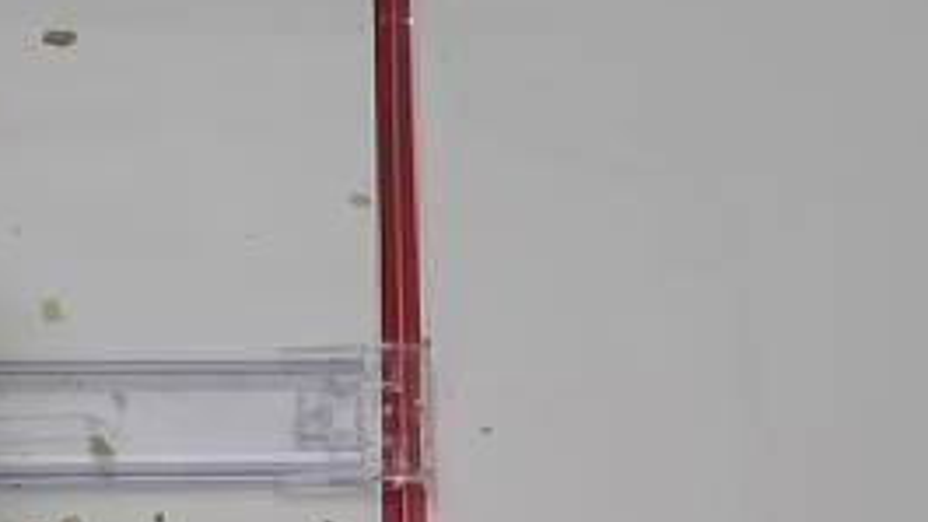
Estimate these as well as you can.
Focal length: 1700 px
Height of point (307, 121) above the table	0.0 cm
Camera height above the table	34.2 cm
